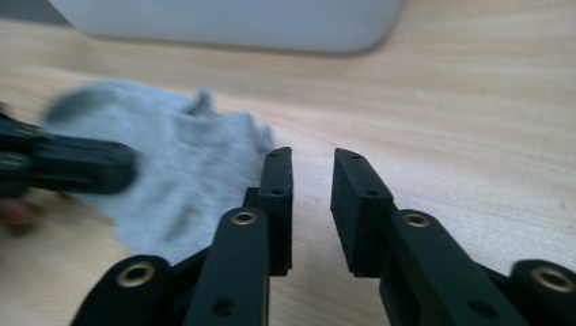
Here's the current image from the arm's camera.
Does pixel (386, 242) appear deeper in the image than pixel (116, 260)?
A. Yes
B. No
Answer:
B
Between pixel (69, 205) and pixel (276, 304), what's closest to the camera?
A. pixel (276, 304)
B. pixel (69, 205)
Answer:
A
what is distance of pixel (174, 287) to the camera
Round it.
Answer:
2 in
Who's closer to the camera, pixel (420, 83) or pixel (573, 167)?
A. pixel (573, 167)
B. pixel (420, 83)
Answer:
A
